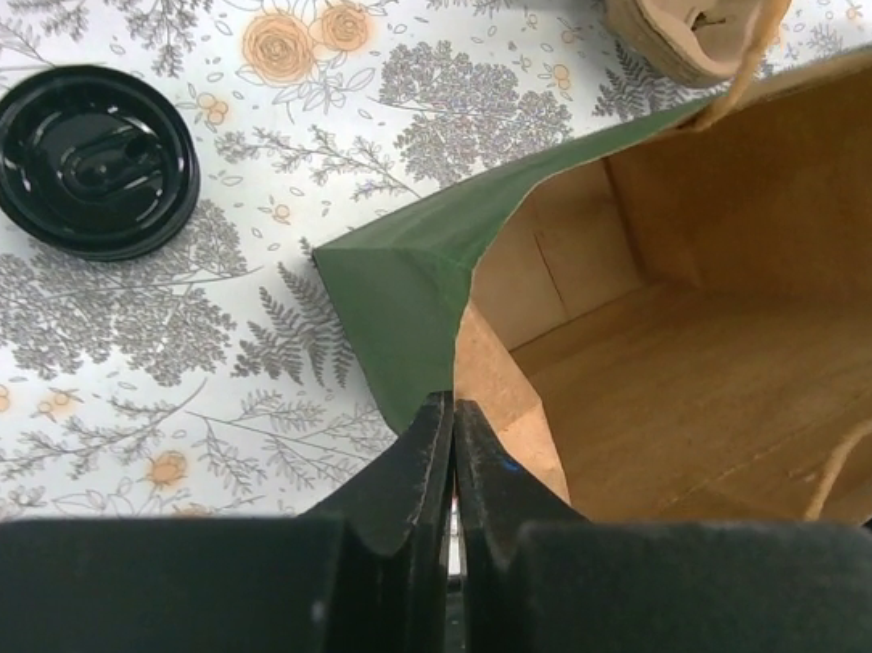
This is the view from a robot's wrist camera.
Operator: What distance is the black lid at (90, 166) from the robot's fingertips? Report lengths in m.
Robot: 0.259
Operator: Exercise: find the lateral displacement from the fingertips to the bag at (559, 304). Report lengths in m.
Robot: 0.063 right
Operator: Forward gap along the tool axis between gripper tips and the bag at (559, 304)? Report lengths in m.
Robot: 0.187
